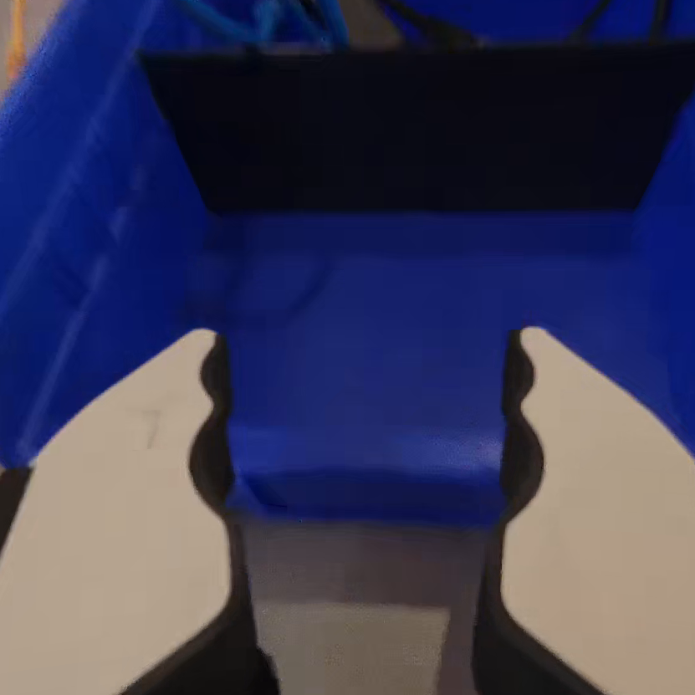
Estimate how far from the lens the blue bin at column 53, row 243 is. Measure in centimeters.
around 19.5 cm
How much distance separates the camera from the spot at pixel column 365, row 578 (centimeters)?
around 19.9 cm
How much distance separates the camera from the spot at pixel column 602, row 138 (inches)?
around 9.8 in
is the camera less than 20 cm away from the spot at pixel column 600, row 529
yes
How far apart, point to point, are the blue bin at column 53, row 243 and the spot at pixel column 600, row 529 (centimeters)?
around 16.9 cm
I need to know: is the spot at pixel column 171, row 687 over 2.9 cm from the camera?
yes
